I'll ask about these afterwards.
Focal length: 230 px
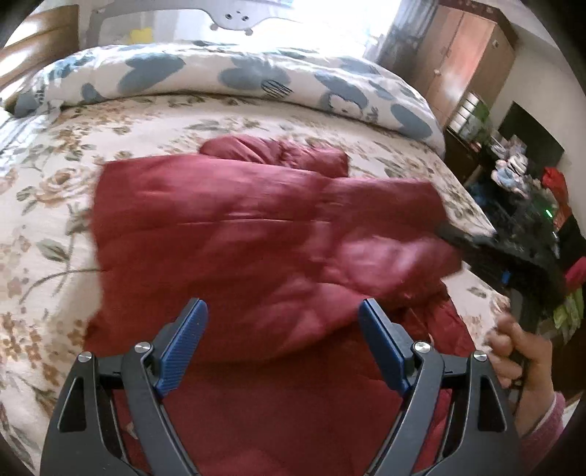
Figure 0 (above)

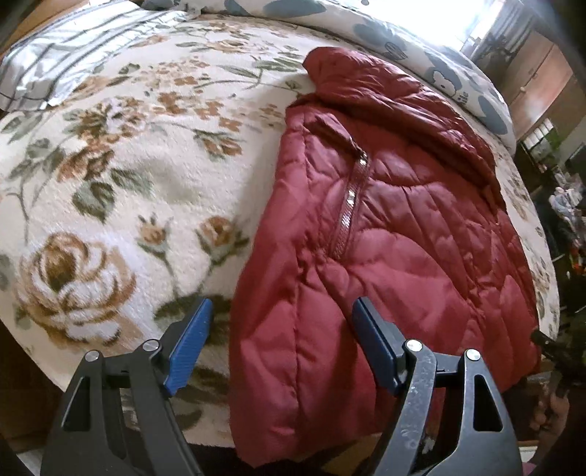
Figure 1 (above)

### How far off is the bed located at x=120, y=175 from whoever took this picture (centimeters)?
approx. 17.5 cm

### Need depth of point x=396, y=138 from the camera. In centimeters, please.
approx. 24.3 cm

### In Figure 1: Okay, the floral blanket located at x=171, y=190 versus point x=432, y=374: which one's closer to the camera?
point x=432, y=374

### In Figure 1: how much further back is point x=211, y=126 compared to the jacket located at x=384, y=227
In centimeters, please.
approx. 5.6 cm

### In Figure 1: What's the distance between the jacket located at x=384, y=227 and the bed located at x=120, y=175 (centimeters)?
approx. 24.9 cm

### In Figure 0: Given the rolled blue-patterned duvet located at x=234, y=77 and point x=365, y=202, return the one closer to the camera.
point x=365, y=202

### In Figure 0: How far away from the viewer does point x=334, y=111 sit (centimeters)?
approx. 71.5 cm

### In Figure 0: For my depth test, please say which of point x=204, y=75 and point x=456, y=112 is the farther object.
point x=456, y=112

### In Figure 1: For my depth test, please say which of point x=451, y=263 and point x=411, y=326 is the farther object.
point x=451, y=263

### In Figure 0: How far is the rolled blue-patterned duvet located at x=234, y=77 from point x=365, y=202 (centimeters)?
approx. 62.4 cm

